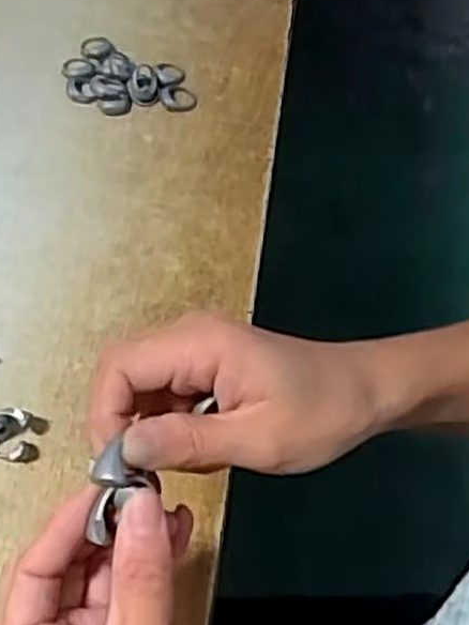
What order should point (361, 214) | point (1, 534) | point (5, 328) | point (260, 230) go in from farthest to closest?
point (361, 214)
point (260, 230)
point (5, 328)
point (1, 534)

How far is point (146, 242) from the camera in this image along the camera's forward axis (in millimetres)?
471

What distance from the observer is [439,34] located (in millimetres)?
1746

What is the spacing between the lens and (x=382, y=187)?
1482 mm

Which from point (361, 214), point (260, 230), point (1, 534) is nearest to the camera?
point (1, 534)

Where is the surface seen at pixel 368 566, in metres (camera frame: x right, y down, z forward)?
(0.092, 0.175, 0.611)

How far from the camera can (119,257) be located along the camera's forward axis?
1.527ft

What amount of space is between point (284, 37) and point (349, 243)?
2.815 feet

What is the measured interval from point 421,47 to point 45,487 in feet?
5.197

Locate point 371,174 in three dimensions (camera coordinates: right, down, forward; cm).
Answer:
(26.0, -26.7, 150.7)

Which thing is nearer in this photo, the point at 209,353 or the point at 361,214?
the point at 209,353

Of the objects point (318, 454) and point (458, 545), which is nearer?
point (318, 454)

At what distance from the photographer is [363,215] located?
144.5 cm

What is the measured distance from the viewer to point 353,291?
1346 mm

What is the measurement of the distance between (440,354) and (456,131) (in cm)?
133.0

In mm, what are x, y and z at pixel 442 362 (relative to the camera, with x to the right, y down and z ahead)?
(85, 18, 345)

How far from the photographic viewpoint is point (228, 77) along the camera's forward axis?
550 millimetres

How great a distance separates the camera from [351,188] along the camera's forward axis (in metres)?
1.488

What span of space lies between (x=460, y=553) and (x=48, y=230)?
14.50 inches

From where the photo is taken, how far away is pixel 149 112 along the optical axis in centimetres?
52.5

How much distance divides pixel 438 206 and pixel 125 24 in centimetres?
99.8

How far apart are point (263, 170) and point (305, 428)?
0.821 ft

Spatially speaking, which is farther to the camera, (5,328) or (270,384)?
(5,328)
